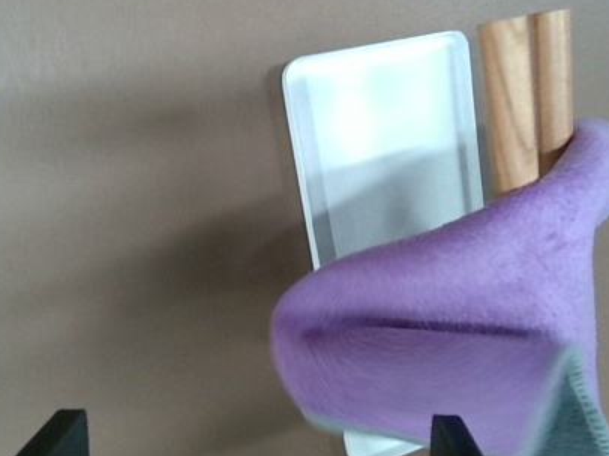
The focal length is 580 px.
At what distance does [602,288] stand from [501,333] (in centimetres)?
24.1

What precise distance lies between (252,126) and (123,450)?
0.598 ft

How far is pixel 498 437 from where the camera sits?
197 mm

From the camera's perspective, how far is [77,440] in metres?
0.143

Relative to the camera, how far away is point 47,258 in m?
0.273

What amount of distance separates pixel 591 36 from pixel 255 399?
11.59 inches

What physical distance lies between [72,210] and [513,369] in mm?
203

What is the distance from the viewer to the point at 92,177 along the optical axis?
27.3cm

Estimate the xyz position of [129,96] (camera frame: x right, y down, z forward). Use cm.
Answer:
(-8.2, -6.2, 27.2)

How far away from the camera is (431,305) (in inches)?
7.65

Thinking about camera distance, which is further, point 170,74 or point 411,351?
point 170,74

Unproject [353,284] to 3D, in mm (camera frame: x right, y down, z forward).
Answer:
(16, 19, 197)

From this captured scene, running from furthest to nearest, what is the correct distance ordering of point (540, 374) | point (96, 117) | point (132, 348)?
point (132, 348) > point (96, 117) > point (540, 374)

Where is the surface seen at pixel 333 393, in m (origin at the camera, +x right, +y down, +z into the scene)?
(0.010, 0.056, 0.198)

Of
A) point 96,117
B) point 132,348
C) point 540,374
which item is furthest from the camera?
point 132,348

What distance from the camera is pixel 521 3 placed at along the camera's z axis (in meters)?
0.332

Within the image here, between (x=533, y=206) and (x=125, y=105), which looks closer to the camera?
(x=533, y=206)

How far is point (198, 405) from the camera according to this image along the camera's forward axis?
31.3cm

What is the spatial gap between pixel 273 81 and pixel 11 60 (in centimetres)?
12.0

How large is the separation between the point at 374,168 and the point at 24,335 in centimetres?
19.5

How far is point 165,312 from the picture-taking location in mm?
297

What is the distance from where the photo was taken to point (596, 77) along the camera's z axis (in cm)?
35.9

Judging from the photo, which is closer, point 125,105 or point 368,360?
point 368,360
